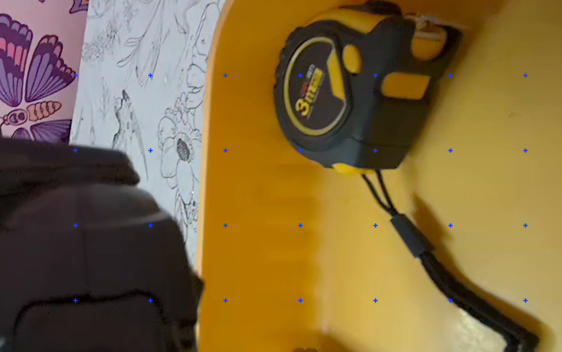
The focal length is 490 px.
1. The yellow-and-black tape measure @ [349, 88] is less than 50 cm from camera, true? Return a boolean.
True
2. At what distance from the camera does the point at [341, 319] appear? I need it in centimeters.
25.6 cm
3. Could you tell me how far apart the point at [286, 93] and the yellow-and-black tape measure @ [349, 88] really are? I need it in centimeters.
3.4 cm
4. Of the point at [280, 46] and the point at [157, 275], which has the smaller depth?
The point at [157, 275]
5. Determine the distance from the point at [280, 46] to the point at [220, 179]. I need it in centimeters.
6.3 cm
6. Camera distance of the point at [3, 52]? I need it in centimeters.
62.0 cm
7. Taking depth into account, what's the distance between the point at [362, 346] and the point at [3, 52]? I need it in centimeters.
61.3 cm
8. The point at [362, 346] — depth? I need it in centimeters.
24.8 cm
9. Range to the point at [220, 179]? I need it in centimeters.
23.3 cm
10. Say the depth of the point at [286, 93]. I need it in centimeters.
22.7 cm
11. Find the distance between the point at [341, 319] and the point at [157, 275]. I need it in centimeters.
18.9 cm
